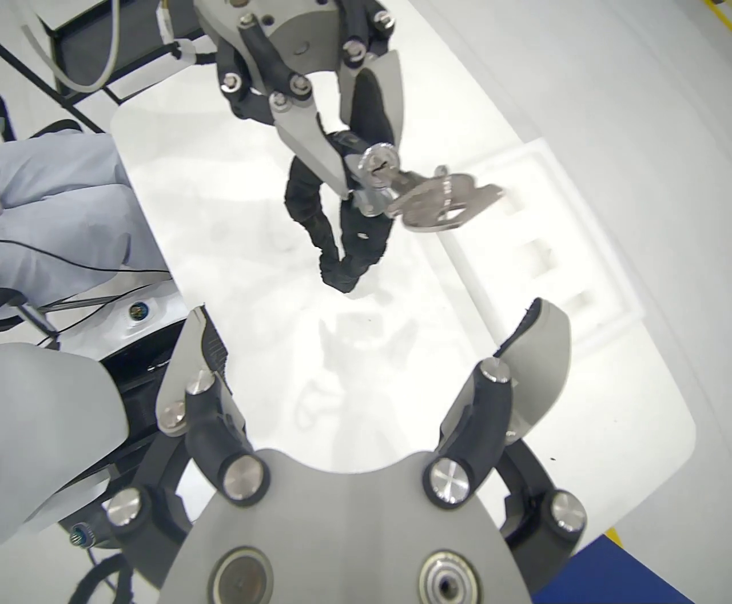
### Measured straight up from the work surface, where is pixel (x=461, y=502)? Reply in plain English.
Pixel (x=461, y=502) is 353 mm above the work surface.

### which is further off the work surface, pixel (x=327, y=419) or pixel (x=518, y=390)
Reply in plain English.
The one that's higher is pixel (x=518, y=390).

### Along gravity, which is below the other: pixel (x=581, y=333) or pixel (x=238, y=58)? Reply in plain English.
The one that's lower is pixel (x=581, y=333).

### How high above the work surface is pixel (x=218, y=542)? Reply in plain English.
Measured up from the work surface, pixel (x=218, y=542) is at 356 mm.

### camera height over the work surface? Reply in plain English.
The camera is 411 mm above the work surface.

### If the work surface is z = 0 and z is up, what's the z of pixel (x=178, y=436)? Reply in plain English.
Measured up from the work surface, pixel (x=178, y=436) is at 330 mm.

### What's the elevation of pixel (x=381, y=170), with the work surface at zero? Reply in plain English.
Relative to the work surface, the height of pixel (x=381, y=170) is 300 mm.

